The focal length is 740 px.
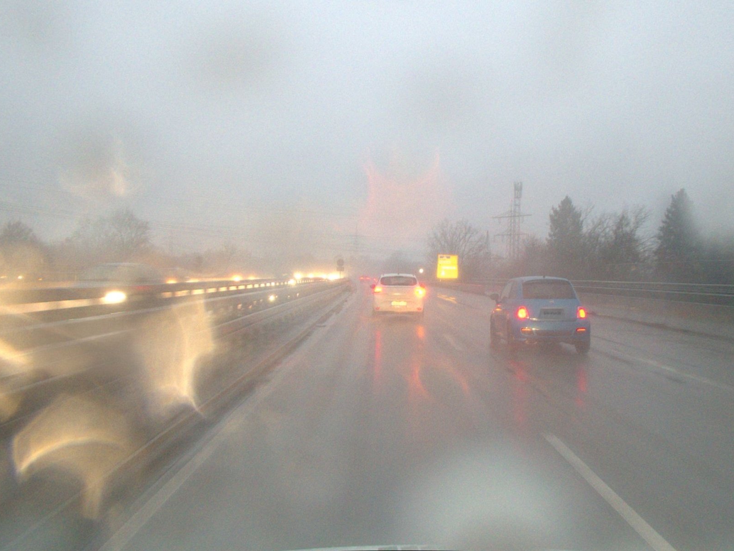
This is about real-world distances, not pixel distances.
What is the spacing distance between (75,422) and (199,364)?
4.32 metres

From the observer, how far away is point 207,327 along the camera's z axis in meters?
11.4

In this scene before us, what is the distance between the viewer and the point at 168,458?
635cm

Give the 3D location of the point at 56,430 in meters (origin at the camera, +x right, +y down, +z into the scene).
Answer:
(-2.61, 1.25, 6.36)

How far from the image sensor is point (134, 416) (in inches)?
292

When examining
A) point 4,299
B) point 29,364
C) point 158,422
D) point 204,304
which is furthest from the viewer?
point 204,304

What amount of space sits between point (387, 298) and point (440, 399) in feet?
47.1

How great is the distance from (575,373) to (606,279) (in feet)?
5.81

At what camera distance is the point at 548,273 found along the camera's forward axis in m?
13.6

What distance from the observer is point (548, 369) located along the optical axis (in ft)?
44.1

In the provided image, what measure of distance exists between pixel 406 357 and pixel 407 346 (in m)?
0.32

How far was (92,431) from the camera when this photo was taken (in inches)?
260

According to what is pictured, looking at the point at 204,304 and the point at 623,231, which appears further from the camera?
the point at 204,304

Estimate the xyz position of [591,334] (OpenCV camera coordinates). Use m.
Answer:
(4.14, 1.04, 13.53)

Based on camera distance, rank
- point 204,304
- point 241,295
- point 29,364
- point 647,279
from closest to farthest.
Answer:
point 29,364
point 647,279
point 204,304
point 241,295

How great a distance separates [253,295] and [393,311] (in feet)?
15.0

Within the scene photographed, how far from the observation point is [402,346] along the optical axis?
919 inches

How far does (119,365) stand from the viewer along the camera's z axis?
23.5ft

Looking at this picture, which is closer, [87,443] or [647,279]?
[87,443]

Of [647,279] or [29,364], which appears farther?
[647,279]

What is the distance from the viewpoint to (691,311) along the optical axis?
2146cm

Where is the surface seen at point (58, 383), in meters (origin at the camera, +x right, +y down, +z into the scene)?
(-2.47, 0.82, 6.05)

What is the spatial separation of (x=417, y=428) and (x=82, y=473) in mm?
3174
